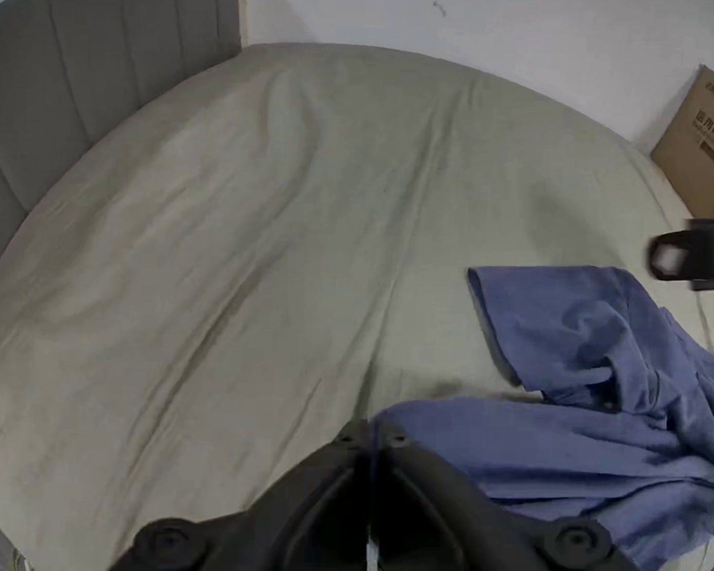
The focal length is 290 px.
Length of the straight line joining the spot at pixel (219, 355) and the spot at pixel (380, 150)? (Unit: cm)
27.0
What is the distance between the camera and the spot at pixel (219, 355)? (Unit: cm)
17.2
In terms of distance from the camera, does the spot at pixel (380, 150) exceed the spot at pixel (489, 298)?
yes
For this image, determine the depth of the spot at pixel (496, 152). (Unit: cm)
35.1
depth of the spot at pixel (201, 176)
(Unit: cm)
27.3
Could you tell me how far apart the spot at pixel (576, 127) and the spot at pixel (496, 152) really are? (Unit: cm)
46.1
